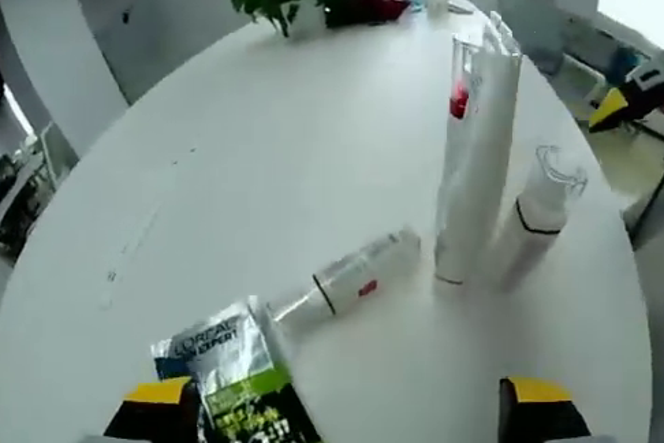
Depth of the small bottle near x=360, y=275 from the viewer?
20.4 cm.

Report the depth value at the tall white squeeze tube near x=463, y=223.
13.9 cm.

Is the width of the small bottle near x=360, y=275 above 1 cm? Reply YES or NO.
YES.

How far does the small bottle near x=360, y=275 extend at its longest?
12.6 cm.

